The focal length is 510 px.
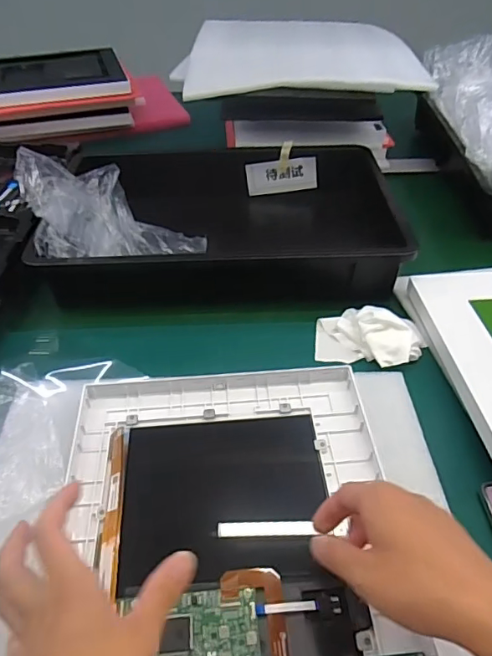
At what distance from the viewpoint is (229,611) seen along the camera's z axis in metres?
0.34

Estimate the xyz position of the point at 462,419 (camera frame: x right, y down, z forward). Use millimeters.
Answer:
(200, 85, 468)

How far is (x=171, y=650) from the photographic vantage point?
1.053 feet

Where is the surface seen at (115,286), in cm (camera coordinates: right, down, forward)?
(-16.4, -5.2, 63.6)

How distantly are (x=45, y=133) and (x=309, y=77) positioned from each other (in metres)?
0.51

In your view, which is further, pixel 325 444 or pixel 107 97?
pixel 107 97

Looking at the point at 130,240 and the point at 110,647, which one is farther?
the point at 130,240

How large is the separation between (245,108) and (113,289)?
327mm

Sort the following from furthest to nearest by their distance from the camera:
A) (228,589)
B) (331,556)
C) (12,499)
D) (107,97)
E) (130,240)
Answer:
(107,97)
(130,240)
(12,499)
(228,589)
(331,556)

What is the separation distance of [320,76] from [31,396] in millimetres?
517

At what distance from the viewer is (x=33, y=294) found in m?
0.58

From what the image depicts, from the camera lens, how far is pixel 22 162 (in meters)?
0.60

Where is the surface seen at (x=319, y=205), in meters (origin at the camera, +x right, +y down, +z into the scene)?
(0.112, -0.187, 0.773)

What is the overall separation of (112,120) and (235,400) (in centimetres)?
69.4

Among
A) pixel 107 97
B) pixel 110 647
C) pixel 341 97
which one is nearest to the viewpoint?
pixel 110 647

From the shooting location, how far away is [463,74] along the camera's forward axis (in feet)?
2.81

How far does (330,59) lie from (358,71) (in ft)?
0.21

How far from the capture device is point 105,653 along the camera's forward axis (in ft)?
0.79

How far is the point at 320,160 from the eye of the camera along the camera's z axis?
0.75m

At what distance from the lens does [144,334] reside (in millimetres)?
637

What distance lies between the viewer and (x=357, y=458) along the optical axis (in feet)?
1.41

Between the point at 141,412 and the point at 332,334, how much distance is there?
21.9cm

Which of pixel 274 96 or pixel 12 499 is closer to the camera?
pixel 12 499
